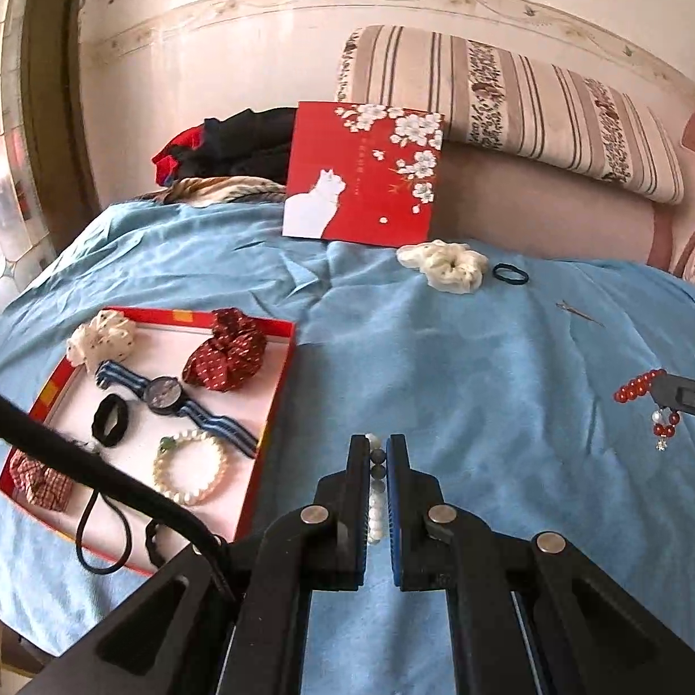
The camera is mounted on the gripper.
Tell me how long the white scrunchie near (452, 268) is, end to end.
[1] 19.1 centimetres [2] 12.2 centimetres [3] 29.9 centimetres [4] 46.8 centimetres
2
